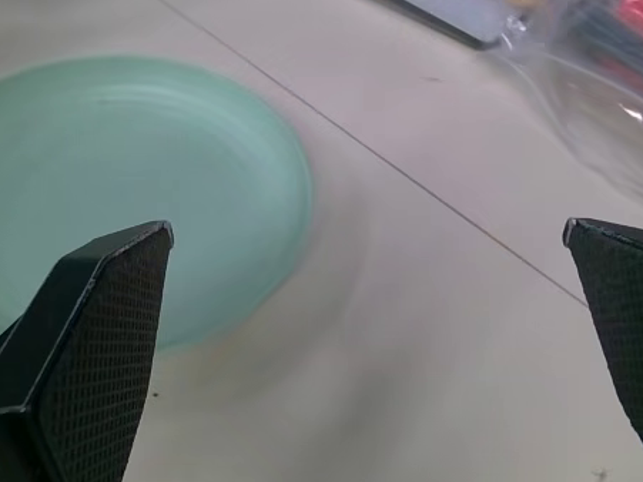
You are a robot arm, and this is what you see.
Query: Tell me which of the plate at (96, 194) and the surface at (582, 32) is more distant from the lens.
A) the surface at (582, 32) B) the plate at (96, 194)
Result: A)
Query: How far does the surface at (553, 62) sit from the plate at (96, 194)?
A) 0.226 m B) 0.325 m
Result: B)
Query: the surface at (639, 130) or the surface at (190, 106) nearer to camera
A) the surface at (190, 106) B) the surface at (639, 130)
Result: A)
Query: From the camera's point of view, is the surface at (119, 131) or the surface at (553, 62) farther away?
A) the surface at (119, 131) B) the surface at (553, 62)
Result: B)
Query: What's the camera depth reading for the surface at (518, 123)?
A) 0.220 m B) 0.120 m C) 0.405 m
Result: C)
Query: Not the pixel distance, the real one: how far is the surface at (582, 32) from the surface at (518, 123)?
A) 0.021 m B) 0.178 m C) 0.088 m D) 0.043 m
Result: C)
